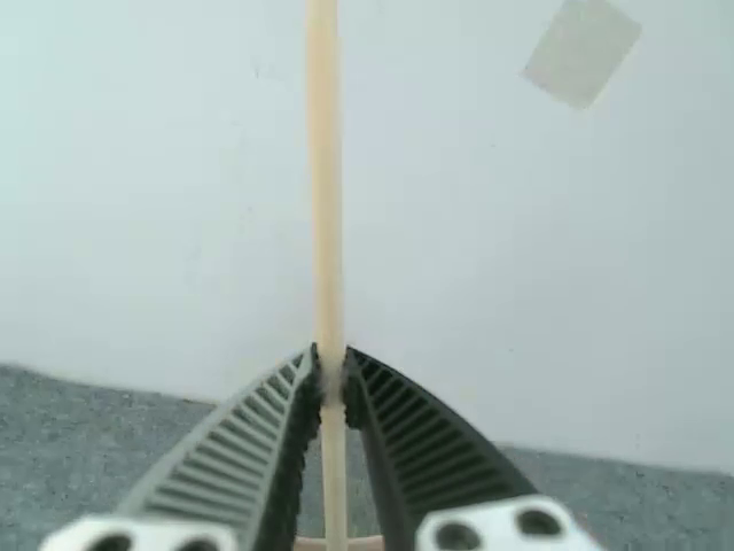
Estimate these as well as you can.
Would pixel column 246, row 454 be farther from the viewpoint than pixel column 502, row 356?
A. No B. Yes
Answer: A. No
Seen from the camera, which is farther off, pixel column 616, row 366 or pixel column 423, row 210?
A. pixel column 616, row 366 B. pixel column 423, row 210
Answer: A. pixel column 616, row 366
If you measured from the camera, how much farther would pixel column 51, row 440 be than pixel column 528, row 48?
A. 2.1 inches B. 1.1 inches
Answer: A. 2.1 inches
